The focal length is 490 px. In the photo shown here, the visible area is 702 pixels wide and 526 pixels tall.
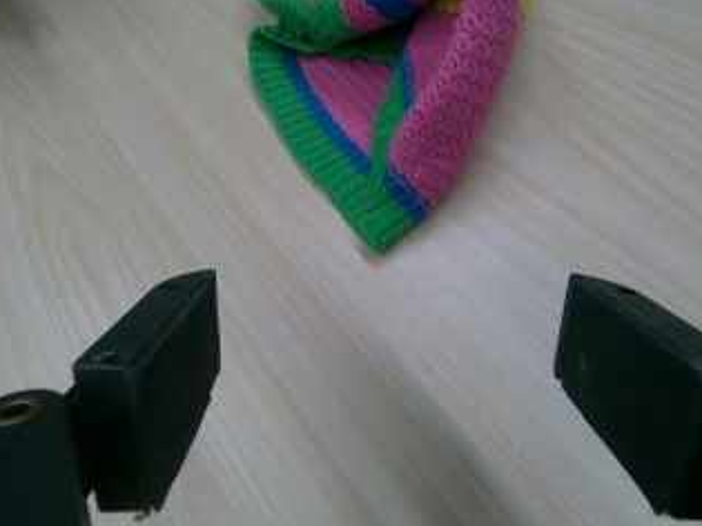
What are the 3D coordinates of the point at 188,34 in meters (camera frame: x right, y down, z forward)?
(-0.088, -0.123, 0.258)

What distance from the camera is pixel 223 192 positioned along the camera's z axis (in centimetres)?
20.5

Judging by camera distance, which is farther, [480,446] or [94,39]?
[94,39]

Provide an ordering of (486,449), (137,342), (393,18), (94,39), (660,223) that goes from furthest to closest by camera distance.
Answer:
(94,39) > (393,18) > (660,223) > (486,449) > (137,342)

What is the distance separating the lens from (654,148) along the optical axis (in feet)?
0.610

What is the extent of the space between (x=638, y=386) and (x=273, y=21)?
24.5 cm

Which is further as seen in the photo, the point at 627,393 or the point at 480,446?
the point at 480,446

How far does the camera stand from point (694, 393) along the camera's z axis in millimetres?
66

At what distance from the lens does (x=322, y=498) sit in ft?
0.478

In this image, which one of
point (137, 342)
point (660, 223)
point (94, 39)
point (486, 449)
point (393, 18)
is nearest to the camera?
point (137, 342)

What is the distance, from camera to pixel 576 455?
0.142 metres

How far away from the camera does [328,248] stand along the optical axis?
0.185 meters

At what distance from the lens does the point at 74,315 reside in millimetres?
187

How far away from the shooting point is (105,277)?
19.3 centimetres

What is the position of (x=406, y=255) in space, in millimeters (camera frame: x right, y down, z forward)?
(20, -3, 179)

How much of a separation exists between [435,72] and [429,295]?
2.98 inches

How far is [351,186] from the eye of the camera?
7.64 inches

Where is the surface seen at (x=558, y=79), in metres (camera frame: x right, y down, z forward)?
(0.088, -0.079, 0.208)

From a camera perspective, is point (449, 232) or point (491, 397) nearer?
point (491, 397)

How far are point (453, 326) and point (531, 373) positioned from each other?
28 mm

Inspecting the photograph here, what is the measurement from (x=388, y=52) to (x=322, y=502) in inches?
7.18

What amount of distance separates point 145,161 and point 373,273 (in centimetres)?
12.1

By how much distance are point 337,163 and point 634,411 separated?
147 millimetres
